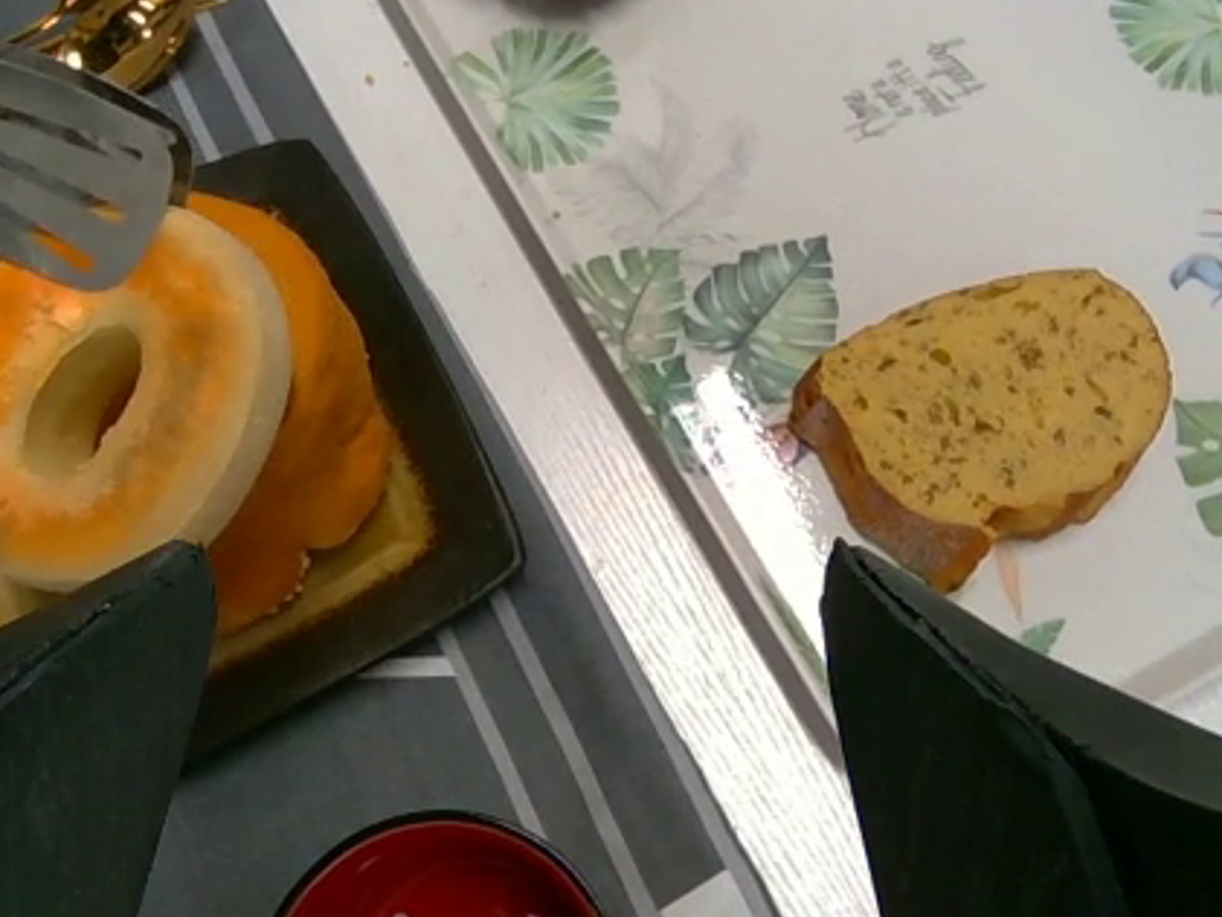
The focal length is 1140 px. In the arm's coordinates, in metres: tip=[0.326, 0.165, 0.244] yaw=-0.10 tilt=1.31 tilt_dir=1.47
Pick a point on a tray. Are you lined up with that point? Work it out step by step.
Tray: at (973, 50)
Going straight down, the gripper lands at: (557, 791)
Offset right in the picture ~ 0.163 m
Offset up in the picture ~ 0.280 m
Picture right, in the arm's axes = (cos(yaw), sin(yaw)) = (cos(-0.10), sin(-0.10)) = (0.995, -0.100)
Picture up, in the arm's axes = (-sin(yaw), cos(yaw)) = (0.100, 0.995)
Move = offset right * picture right + offset up * picture up = 0.163 * (0.995, -0.100) + 0.280 * (0.100, 0.995) = (0.190, 0.262) m
Goal = tip + move = (0.326, 0.165) + (0.190, 0.262) = (0.516, 0.427) m
Length of the move = sqrt(0.190**2 + 0.262**2) = 0.324 m
Lined up (within 0.02 m)? 0.324 >= 0.02, so no
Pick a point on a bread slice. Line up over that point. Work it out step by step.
Bread slice: at (991, 413)
Going straight down, the gripper lands at: (557, 791)
Offset right in the picture ~ 0.139 m
Offset up in the picture ~ 0.113 m
Picture right, in the arm's axes = (cos(yaw), sin(yaw)) = (cos(-0.10), sin(-0.10)) = (0.995, -0.100)
Picture up, in the arm's axes = (-sin(yaw), cos(yaw)) = (0.100, 0.995)
Move = offset right * picture right + offset up * picture up = 0.139 * (0.995, -0.100) + 0.113 * (0.100, 0.995) = (0.150, 0.099) m
Goal = tip + move = (0.326, 0.165) + (0.150, 0.099) = (0.476, 0.264) m
Length of the move = sqrt(0.150**2 + 0.099**2) = 0.180 m
Lined up already (within 0.02 m)? 0.180 >= 0.02, so no
